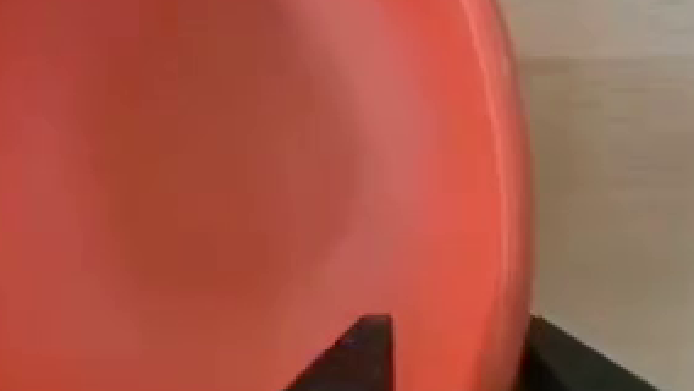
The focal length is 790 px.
Report the point-to-point distance between pixel (x=120, y=3) and pixel (x=646, y=91). Measure in cm. Reply in plain English. Answer: 10.0 cm or so.
Give a pixel on the bowl, and its distance along the optical axis in cm. Answer: (x=59, y=130), 16.3 cm
what depth is pixel (x=382, y=184) at
Measure in cm. Reply in plain English. Answer: Roughly 14.2 cm from the viewpoint.
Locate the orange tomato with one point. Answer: No orange tomato in view, so I can't say.
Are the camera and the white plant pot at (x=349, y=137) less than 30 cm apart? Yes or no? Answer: I can't answer that: there isn't a white plant pot in the photo.
